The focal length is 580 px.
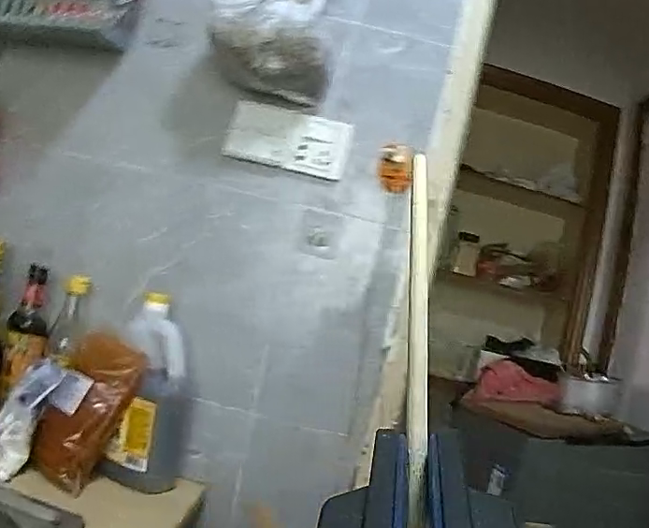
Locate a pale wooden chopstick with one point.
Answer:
(418, 278)

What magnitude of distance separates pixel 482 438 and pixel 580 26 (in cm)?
162.0

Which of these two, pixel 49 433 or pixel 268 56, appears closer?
pixel 49 433

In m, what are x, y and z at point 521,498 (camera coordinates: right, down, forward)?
(0.416, 0.508, 1.115)

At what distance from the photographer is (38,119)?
2.735 feet

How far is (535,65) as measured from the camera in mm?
2148

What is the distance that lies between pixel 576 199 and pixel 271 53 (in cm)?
173.4

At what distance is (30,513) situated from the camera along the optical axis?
0.518 meters

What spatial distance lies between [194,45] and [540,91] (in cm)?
171.9

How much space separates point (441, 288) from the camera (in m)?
2.154

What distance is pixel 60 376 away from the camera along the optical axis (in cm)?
66.1

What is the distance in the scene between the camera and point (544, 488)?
111.7 cm

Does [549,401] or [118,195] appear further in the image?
[549,401]

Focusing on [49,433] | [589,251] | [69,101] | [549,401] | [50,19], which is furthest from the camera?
[589,251]

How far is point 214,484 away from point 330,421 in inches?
7.72

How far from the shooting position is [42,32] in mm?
769

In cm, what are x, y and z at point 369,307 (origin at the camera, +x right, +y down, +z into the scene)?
(6.3, 6.1, 80.2)

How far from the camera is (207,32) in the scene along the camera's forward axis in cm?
84.0
